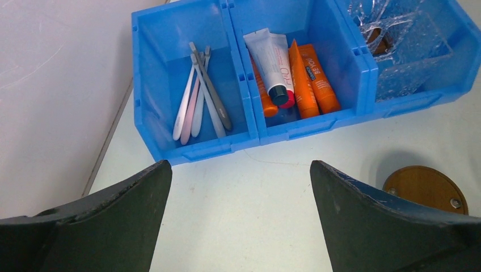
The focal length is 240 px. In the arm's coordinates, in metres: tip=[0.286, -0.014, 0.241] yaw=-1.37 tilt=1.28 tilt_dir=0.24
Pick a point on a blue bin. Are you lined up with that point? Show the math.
Blue bin: pixel (182, 22)
Spot straight below the gripper: (257, 211)
Offset right in the image ≈ -0.117 m
Offset up in the image ≈ 0.306 m
Image right, in the arm's axes = (cos(yaw), sin(yaw)) = (cos(-1.37), sin(-1.37)) = (0.199, -0.980)
Image up, in the arm's axes = (-sin(yaw), cos(yaw)) = (0.980, 0.199)
Move = offset right × image right + offset up × image up = -0.117 × (0.199, -0.980) + 0.306 × (0.980, 0.199) = (0.277, 0.176) m
Goal = tip + move = (0.286, -0.014) + (0.277, 0.176) = (0.563, 0.162) m
Length of the move = √(0.277² + 0.176²) = 0.328 m
Lined up (within 0.02 m)? 0.328 ≥ 0.02, so no
